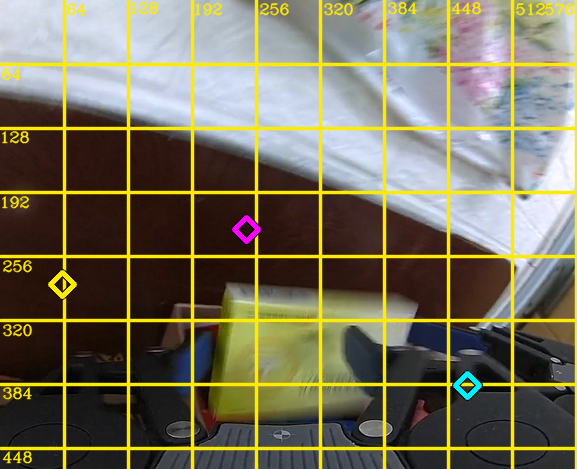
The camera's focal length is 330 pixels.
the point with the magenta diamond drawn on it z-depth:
240 mm
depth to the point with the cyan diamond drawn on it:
71 mm
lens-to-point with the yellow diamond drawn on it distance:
196 mm
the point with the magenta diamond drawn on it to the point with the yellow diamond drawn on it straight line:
146 mm
